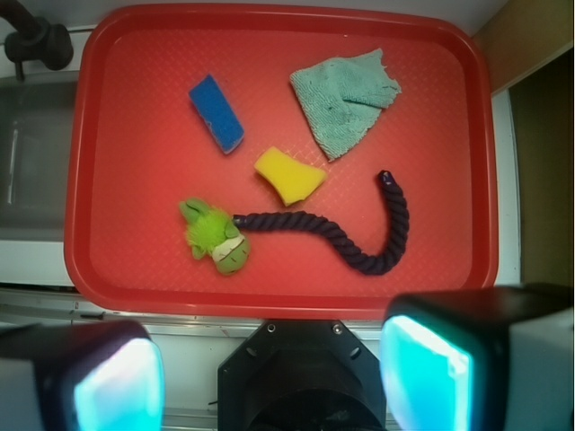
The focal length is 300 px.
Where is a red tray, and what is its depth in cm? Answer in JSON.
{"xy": [98, 180], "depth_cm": 27.0}
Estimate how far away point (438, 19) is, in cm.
27.2
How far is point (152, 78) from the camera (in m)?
0.279
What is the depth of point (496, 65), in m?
0.260
